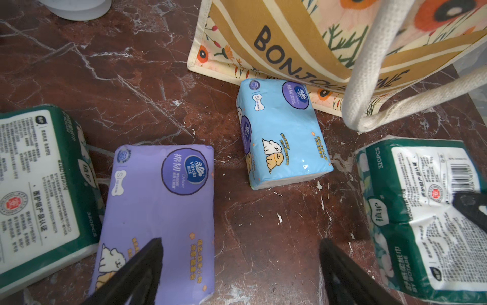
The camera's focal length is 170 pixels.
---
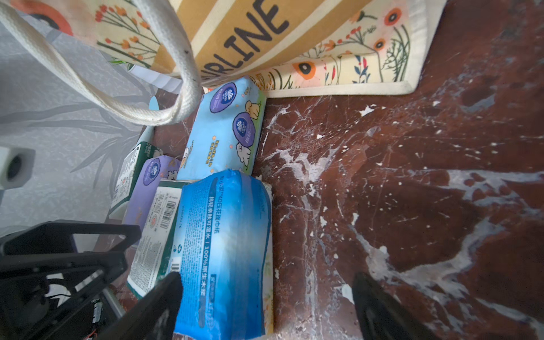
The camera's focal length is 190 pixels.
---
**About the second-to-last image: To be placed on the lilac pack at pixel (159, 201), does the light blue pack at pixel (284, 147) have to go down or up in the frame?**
down

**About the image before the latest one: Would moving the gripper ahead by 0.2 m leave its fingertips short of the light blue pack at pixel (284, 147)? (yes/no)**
No

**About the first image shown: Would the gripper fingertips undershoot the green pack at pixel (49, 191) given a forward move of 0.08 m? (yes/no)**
No

